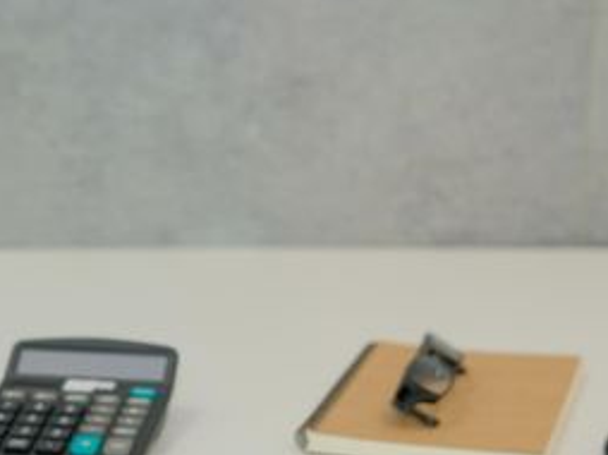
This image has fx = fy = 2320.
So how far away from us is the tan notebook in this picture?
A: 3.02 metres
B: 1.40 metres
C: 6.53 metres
B
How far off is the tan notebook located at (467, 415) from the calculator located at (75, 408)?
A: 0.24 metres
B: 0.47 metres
A
